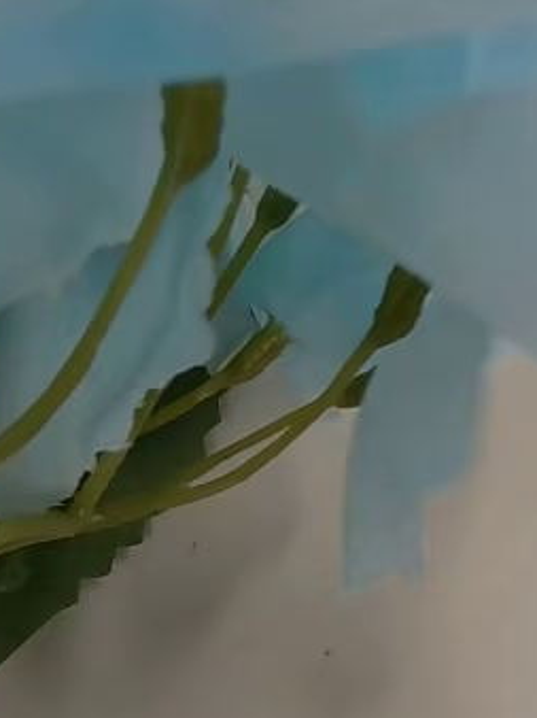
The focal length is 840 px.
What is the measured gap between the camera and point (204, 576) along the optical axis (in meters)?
0.12

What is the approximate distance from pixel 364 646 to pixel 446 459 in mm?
31

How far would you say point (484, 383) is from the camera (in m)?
0.13

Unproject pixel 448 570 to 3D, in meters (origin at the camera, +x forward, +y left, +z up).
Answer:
(0.127, -0.028, -0.033)

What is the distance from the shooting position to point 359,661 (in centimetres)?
12.2

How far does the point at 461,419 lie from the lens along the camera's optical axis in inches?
5.06

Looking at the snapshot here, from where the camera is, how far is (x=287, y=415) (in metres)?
0.12

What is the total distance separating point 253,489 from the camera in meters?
0.12

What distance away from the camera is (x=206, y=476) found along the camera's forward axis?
115 mm

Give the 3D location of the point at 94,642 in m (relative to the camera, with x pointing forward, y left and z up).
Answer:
(0.110, 0.024, -0.039)

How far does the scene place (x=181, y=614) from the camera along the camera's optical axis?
0.11m

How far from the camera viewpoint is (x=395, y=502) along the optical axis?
122 mm

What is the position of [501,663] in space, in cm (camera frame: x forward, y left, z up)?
(13.0, -3.8, -4.9)
